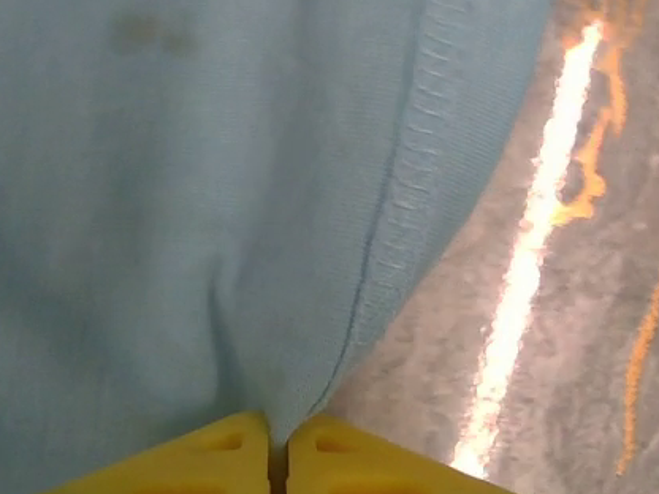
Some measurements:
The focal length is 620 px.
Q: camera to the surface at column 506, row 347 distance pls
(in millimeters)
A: The distance from the camera to the surface at column 506, row 347 comes out to 102 mm.
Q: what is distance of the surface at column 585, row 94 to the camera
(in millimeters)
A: The surface at column 585, row 94 appears at a camera distance of 100 mm.
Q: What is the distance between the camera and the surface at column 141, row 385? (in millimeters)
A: From the viewpoint of this photo, the surface at column 141, row 385 is 96 mm away.
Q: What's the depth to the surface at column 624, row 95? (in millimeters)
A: Along the camera's viewing axis, the surface at column 624, row 95 is 100 mm out.
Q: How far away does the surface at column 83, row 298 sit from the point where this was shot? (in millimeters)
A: Measured from the camera, the surface at column 83, row 298 is 95 mm away.
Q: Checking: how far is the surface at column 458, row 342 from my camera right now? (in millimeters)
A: Measured from the camera, the surface at column 458, row 342 is 101 mm away.
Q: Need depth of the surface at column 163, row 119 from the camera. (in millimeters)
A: The surface at column 163, row 119 sits 95 mm from the camera.
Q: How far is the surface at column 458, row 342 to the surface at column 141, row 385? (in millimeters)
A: The surface at column 458, row 342 and the surface at column 141, row 385 sit about 50 mm from each other.
